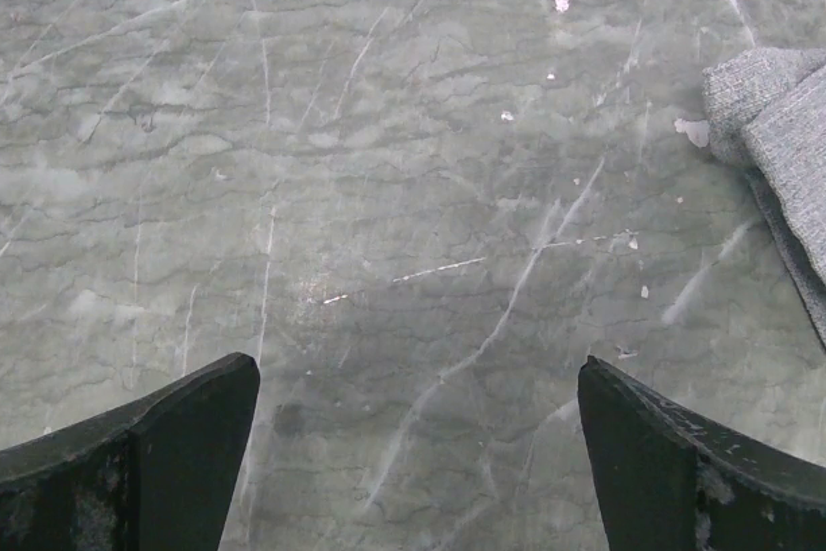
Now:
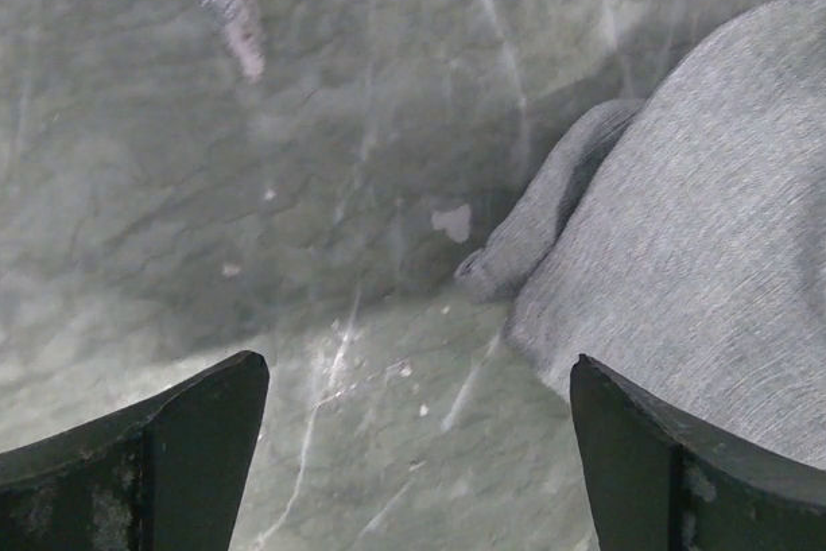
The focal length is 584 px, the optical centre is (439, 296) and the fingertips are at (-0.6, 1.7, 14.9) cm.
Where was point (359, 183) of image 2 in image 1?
[619, 84]
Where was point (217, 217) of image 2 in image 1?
[509, 80]
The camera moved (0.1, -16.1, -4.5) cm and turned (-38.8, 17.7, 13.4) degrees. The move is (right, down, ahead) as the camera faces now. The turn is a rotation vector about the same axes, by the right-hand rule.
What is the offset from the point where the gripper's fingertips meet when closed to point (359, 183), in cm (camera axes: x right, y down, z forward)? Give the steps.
In image 1: (619, 84)
Lens distortion: small
With the camera's turn undone = (619, 84) rotated by (38.8, -17.7, -13.4) degrees = (327, -682)
Parallax in y = -682 − 183 = -865 px
Pixels from centre = -682 − 296 = -978 px
Depth = (focal length × move down − pixels from centre × move ahead) ÷ parallax = (584 × (-16.1) − (-978) × (-4.5)) ÷ (-865) = (-9402.4 − 4401) ÷ (-865) = -13803.4 ÷ (-865) = 16.0 cm
Right of the camera = (x − centre x) × depth ÷ focal length = (359 − 439) × 16.0 ÷ 584 = -2.2 cm
Down from the camera = (y − centre y) × depth ÷ focal length = (183 − 296) × 16.0 ÷ 584 = -3.1 cm
Offset = (right, down, depth) − fingertips = (-2.2, -3.1, 16.0) − (-0.6, 1.7, 14.9) = (-1.6, -4.8, 1.1) cm
Would closing now pinch that exact spot? no
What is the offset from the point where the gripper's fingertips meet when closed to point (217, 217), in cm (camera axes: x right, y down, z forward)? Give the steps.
In image 1: (509, 80)
Lens distortion: small
With the camera's turn undone = (509, 80) rotated by (38.8, -17.7, -13.4) degrees = (122, -702)
Parallax in y = -702 − 217 = -919 px
Pixels from centre = -702 − 296 = -998 px
Depth = (focal length × move down − pixels from centre × move ahead) ÷ parallax = (584 × (-16.1) − (-998) × (-4.5)) ÷ (-919) = (-9402.4 − 4491) ÷ (-919) = -13893.4 ÷ (-919) = 15.1 cm
Right of the camera = (x − centre x) × depth ÷ focal length = (217 − 439) × 15.1 ÷ 584 = -5.7 cm
Down from the camera = (y − centre y) × depth ÷ focal length = (217 − 296) × 15.1 ÷ 584 = -2.0 cm
Offset = (right, down, depth) − fingertips = (-5.7, -2.0, 15.1) − (-0.6, 1.7, 14.9) = (-5.1, -3.7, 0.2) cm
Would closing now pinch that exact spot? no
